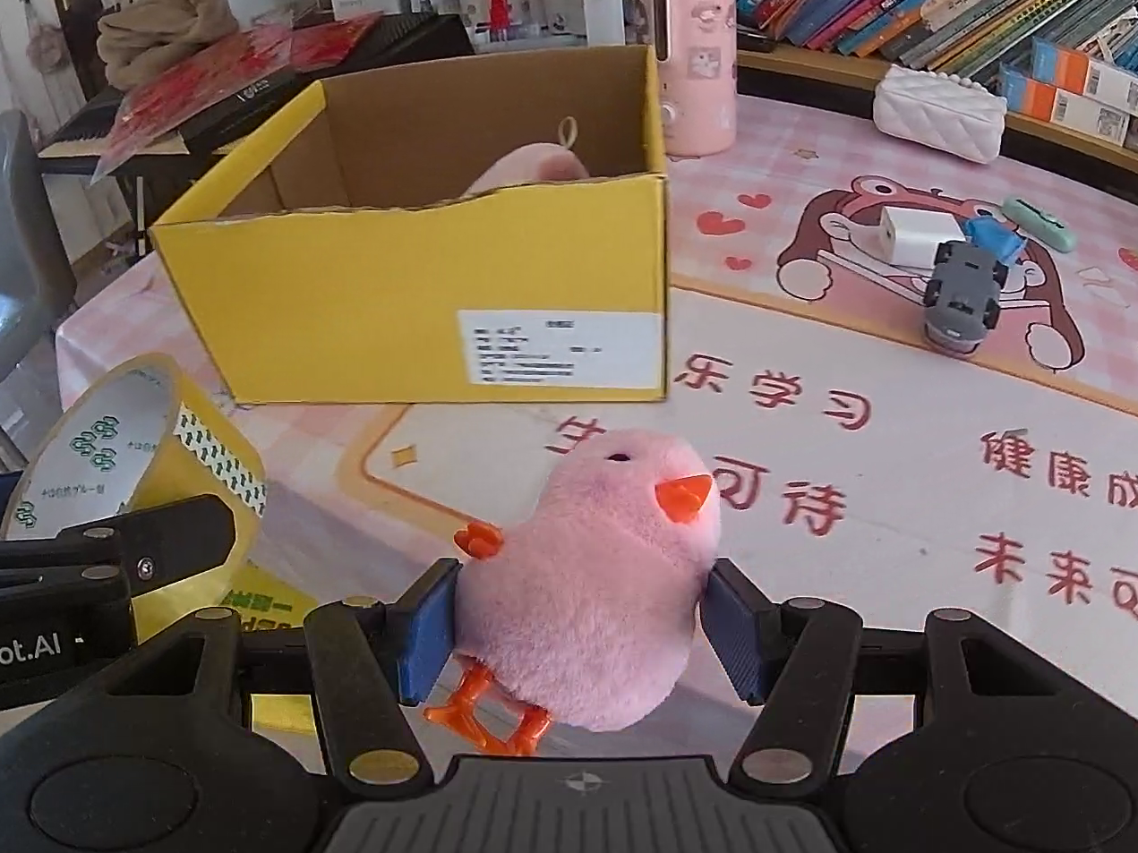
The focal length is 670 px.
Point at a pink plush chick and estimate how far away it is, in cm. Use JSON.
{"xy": [576, 604], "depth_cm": 11.6}
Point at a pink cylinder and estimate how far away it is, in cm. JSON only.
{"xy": [685, 19], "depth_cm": 43.1}
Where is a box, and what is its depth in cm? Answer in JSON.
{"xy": [332, 265], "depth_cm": 26.8}
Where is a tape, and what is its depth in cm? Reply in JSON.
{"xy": [138, 422], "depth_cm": 17.8}
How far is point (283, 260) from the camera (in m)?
0.267
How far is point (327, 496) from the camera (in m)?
0.291
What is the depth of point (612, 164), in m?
0.438
